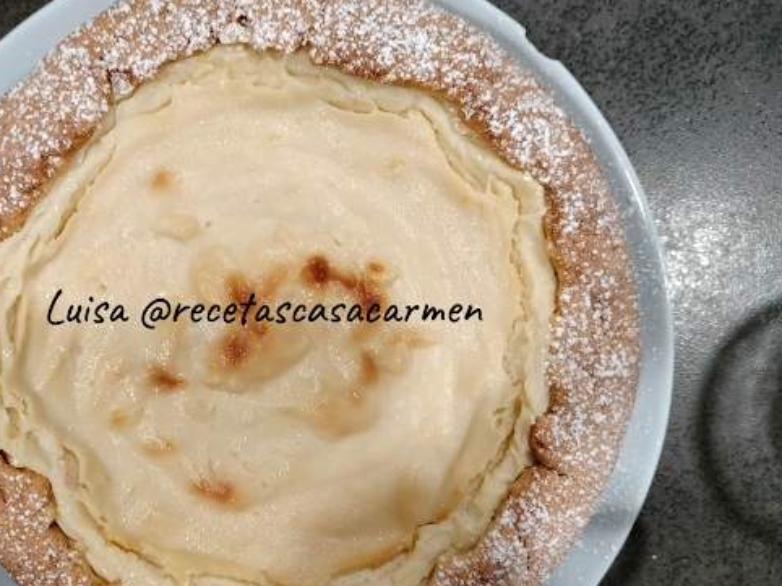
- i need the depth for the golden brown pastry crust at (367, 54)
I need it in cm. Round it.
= 35
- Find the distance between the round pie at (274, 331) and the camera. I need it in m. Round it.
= 0.36
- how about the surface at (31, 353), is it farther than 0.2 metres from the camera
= yes
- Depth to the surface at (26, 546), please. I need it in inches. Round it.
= 14
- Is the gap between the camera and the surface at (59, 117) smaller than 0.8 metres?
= yes
